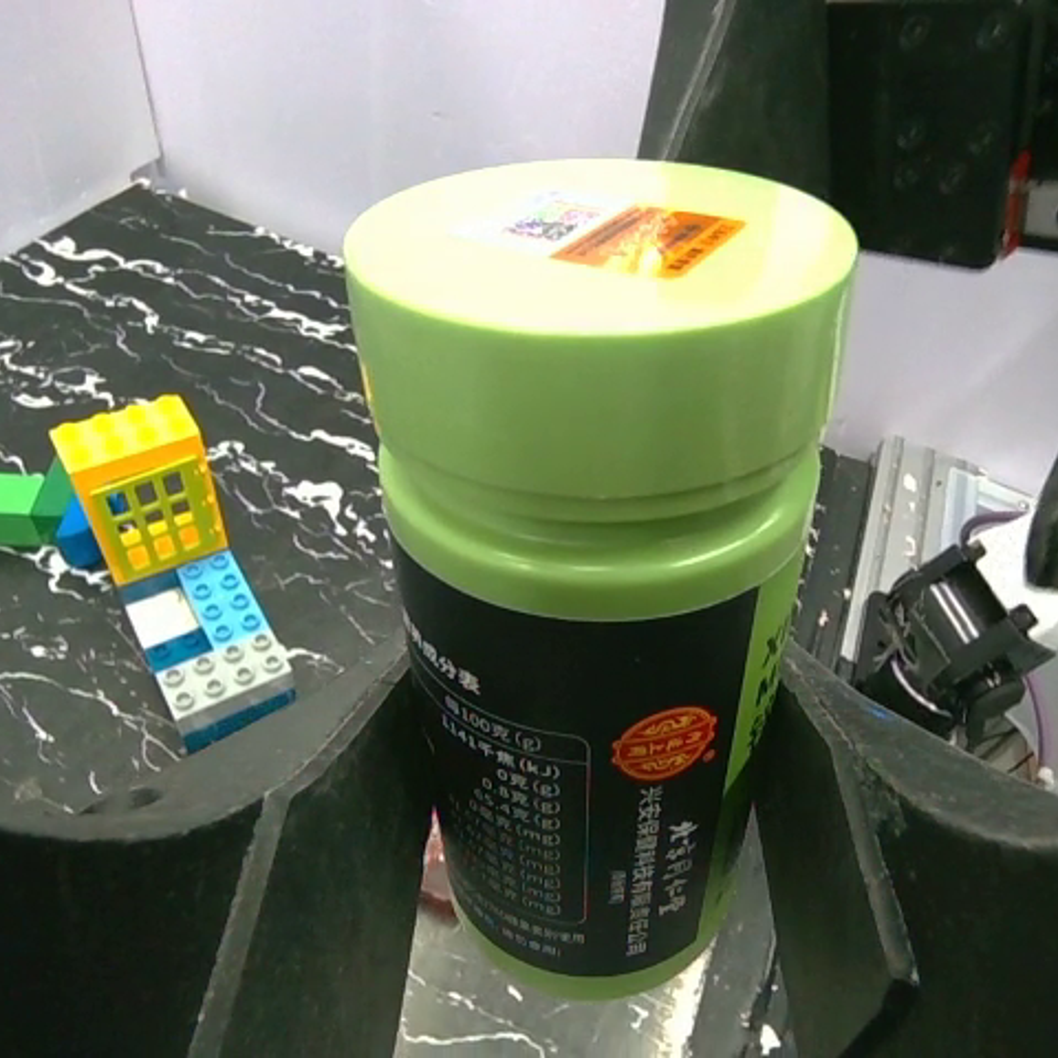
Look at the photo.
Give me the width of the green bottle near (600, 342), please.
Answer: Roughly 4.3 cm
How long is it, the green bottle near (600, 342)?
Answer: Roughly 10.6 cm
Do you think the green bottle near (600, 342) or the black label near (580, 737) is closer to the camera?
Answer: The green bottle
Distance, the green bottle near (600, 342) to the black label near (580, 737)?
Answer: Roughly 4.5 cm
